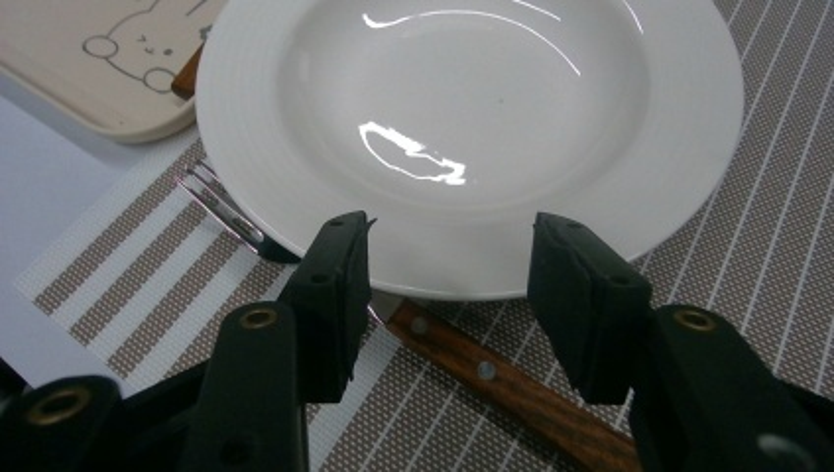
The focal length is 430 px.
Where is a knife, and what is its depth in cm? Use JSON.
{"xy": [583, 437], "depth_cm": 13.4}
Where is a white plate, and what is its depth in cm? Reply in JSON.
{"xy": [449, 115], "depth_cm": 19.1}
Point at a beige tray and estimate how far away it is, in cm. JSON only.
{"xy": [97, 54], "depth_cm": 22.6}
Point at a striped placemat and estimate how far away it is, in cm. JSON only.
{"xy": [136, 280], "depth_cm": 17.5}
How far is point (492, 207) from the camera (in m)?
0.169
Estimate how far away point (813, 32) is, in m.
0.213
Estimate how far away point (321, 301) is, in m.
0.072
